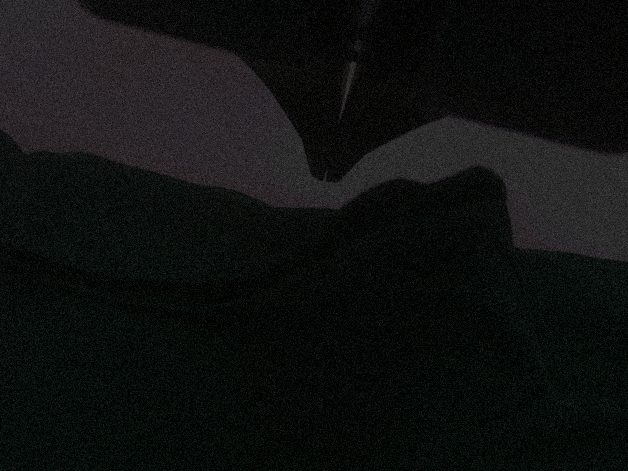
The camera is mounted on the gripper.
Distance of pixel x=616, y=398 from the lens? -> about 0.153 meters
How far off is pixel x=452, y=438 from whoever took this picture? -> about 0.145 meters
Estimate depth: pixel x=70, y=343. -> about 0.153 meters
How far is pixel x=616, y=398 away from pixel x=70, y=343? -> about 0.213 meters
